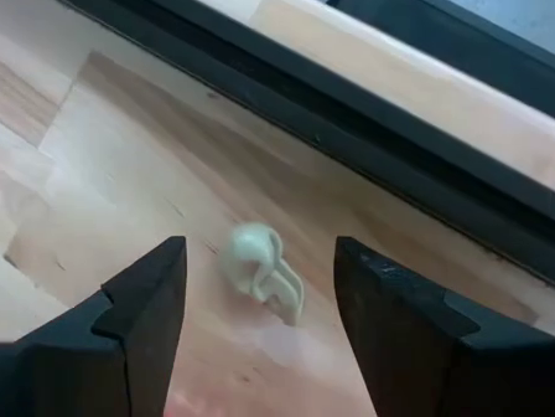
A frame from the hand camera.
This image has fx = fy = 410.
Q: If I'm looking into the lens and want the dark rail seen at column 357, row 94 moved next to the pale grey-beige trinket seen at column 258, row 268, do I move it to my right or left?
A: right
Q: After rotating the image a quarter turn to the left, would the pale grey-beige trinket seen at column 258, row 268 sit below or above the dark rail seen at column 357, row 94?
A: below
